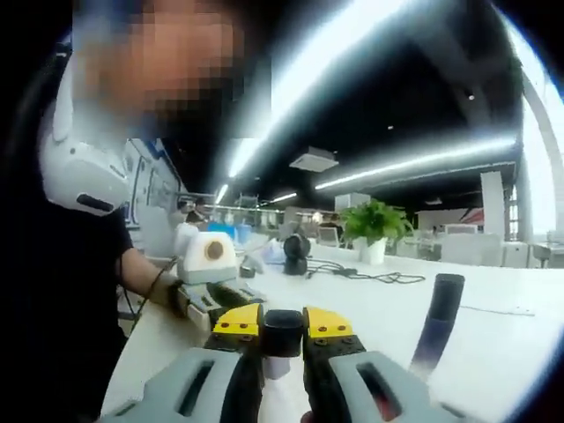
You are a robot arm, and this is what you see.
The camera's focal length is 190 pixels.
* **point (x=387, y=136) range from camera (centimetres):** 278.3
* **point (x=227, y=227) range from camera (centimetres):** 145.8
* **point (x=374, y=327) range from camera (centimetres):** 24.7
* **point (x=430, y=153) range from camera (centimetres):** 275.2
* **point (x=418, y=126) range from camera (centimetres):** 227.2
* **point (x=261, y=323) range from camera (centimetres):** 8.5
